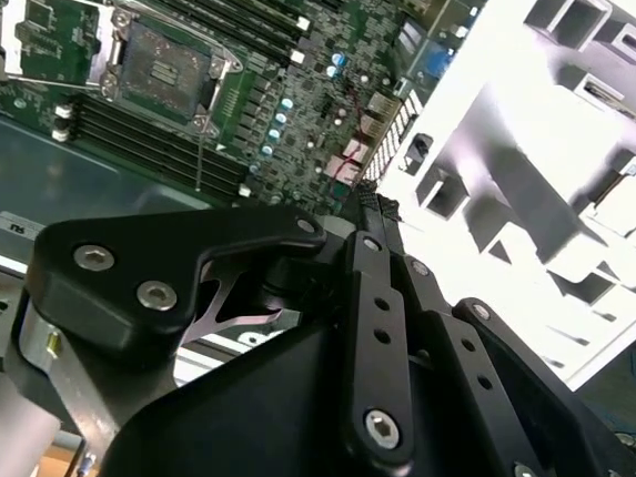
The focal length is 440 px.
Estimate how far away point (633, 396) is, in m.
1.75
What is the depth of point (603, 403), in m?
1.78
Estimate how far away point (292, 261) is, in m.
0.11
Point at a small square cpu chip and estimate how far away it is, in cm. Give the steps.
Position in the image: (164, 73)
Endpoints: (124, 58), (204, 85)
Span in the image = sqrt((204 - 124)^2 + (85 - 58)^2) = 84 px
Physical span ≈ 6.0 cm
Depth = focal length * physical span / span in the image = 440 * 6.0 / 84 = 31.4 cm
